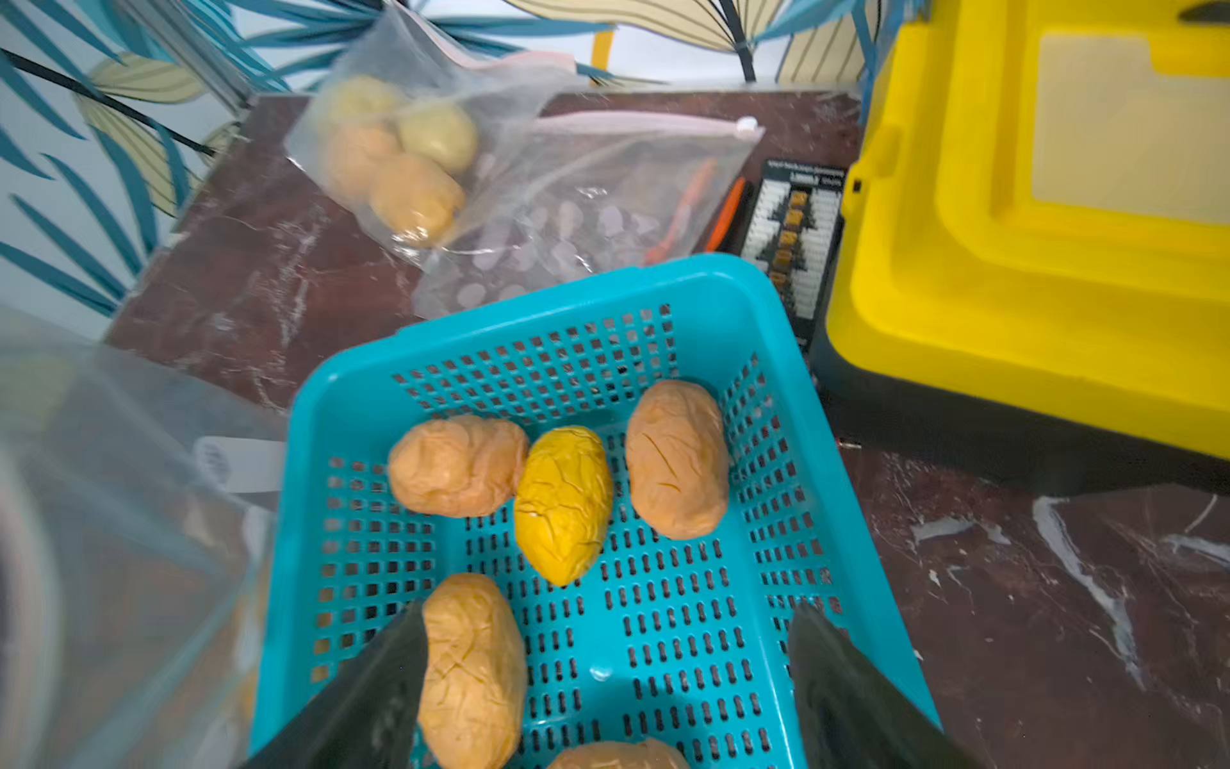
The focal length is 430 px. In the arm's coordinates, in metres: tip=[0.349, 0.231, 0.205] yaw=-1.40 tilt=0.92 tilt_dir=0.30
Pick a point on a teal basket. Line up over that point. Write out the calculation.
Teal basket: at (655, 644)
Where the gripper would land: (657, 609)
Gap right in the picture ≈ -0.002 m
Gap up in the picture ≈ -0.018 m
Picture right, in the arm's axes = (cos(yaw), sin(yaw)) = (cos(-1.40), sin(-1.40)) = (0.170, -0.985)
Picture up, in the arm's axes = (-sin(yaw), cos(yaw)) = (0.985, 0.170)
Move = gap right · picture right + gap up · picture up = -0.002 · (0.170, -0.985) + (-0.018) · (0.985, 0.170) = (-0.018, -0.001) m
Goal = tip + move = (0.349, 0.231) + (-0.018, -0.001) = (0.331, 0.230) m
Length of the move = √((-0.018)² + (-0.001)²) = 0.018 m
Lined up before the move (within 0.02 m)? 0.018 < 0.02, so yes
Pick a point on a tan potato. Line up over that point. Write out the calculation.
Tan potato: at (676, 444)
Where the gripper would land: (657, 609)
Gap right in the picture ≈ 0.018 m
Gap up in the picture ≈ 0.078 m
Picture right, in the arm's axes = (cos(yaw), sin(yaw)) = (cos(-1.40), sin(-1.40)) = (0.170, -0.985)
Picture up, in the arm's axes = (-sin(yaw), cos(yaw)) = (0.985, 0.170)
Move = gap right · picture right + gap up · picture up = 0.018 · (0.170, -0.985) + 0.078 · (0.985, 0.170) = (0.080, -0.004) m
Goal = tip + move = (0.349, 0.231) + (0.080, -0.004) = (0.429, 0.227) m
Length of the move = √(0.080² + (-0.004)²) = 0.080 m
Lined up before the move (within 0.02 m)? 0.080 ≥ 0.02, so no
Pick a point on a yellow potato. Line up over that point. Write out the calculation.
Yellow potato: at (565, 492)
Where the gripper would land: (657, 609)
Gap right in the picture ≈ -0.047 m
Gap up in the picture ≈ 0.057 m
Picture right, in the arm's axes = (cos(yaw), sin(yaw)) = (cos(-1.40), sin(-1.40)) = (0.170, -0.985)
Picture up, in the arm's axes = (-sin(yaw), cos(yaw)) = (0.985, 0.170)
Move = gap right · picture right + gap up · picture up = -0.047 · (0.170, -0.985) + 0.057 · (0.985, 0.170) = (0.048, 0.056) m
Goal = tip + move = (0.349, 0.231) + (0.048, 0.056) = (0.397, 0.287) m
Length of the move = √(0.048² + 0.056²) = 0.074 m
Lined up before the move (within 0.02 m)? 0.074 ≥ 0.02, so no
